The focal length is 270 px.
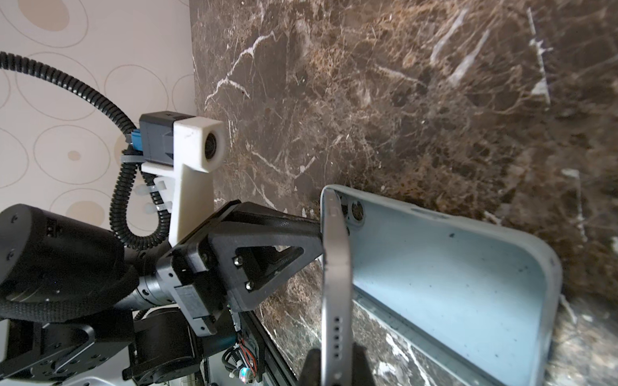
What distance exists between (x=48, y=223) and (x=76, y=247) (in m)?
0.021

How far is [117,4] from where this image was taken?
55.2 cm

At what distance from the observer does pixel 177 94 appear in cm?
62.5

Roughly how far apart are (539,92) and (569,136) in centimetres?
1.9

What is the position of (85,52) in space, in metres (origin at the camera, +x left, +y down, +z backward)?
(0.398, -0.234, -0.544)

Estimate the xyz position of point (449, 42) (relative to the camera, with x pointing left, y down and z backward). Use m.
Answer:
(-0.067, -0.066, -0.123)

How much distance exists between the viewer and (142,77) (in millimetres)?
591

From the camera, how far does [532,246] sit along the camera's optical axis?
9.4 centimetres

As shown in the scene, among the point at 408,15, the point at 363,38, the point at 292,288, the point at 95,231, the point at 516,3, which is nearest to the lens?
the point at 516,3

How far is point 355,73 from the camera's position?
7.08 inches

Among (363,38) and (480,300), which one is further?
(363,38)

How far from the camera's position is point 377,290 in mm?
171

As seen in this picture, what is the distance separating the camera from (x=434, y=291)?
13.4 centimetres

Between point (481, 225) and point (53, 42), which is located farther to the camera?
point (53, 42)

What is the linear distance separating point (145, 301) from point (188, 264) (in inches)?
3.17

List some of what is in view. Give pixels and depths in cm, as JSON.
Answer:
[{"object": "phone", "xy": [335, 282], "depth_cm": 6.4}]

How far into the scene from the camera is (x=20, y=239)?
178 mm

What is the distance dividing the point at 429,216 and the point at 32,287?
0.235 m
